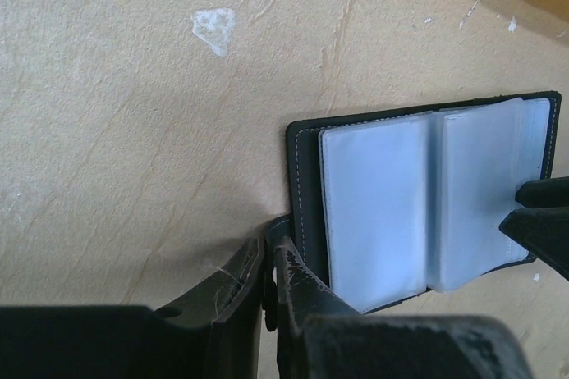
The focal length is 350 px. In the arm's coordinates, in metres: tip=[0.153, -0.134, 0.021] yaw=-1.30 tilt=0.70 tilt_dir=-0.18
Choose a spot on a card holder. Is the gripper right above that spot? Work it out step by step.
Card holder: at (308, 133)
Spot straight below the gripper: (261, 235)
Gap right in the picture ≈ 0.019 m
Gap up in the picture ≈ 0.046 m
Picture right, in the arm's axes = (cos(yaw), sin(yaw)) = (cos(-1.30), sin(-1.30)) = (0.267, -0.964)
Picture up, in the arm's axes = (-sin(yaw), cos(yaw)) = (0.964, 0.267)
Move = gap right × picture right + gap up × picture up = 0.019 × (0.267, -0.964) + 0.046 × (0.964, 0.267) = (0.049, -0.006) m
Goal = tip + move = (0.153, -0.134) + (0.049, -0.006) = (0.202, -0.140) m
Length of the move = √(0.049² + (-0.006)²) = 0.049 m
Lined up (within 0.02 m)? 0.049 ≥ 0.02, so no
